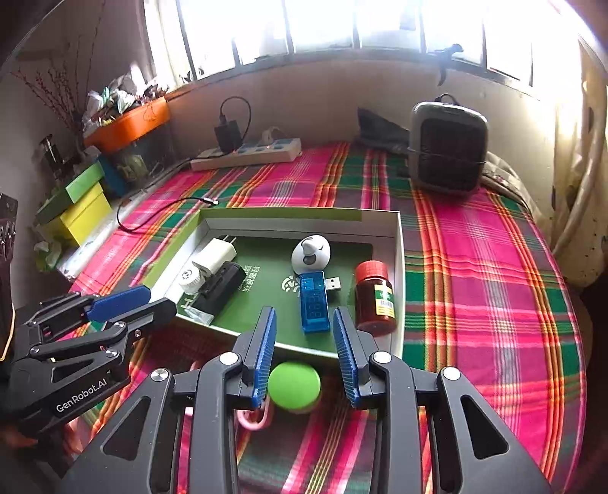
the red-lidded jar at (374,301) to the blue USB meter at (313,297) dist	2.0 inches
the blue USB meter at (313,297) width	0.8 inches
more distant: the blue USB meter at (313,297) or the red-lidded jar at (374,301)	the blue USB meter
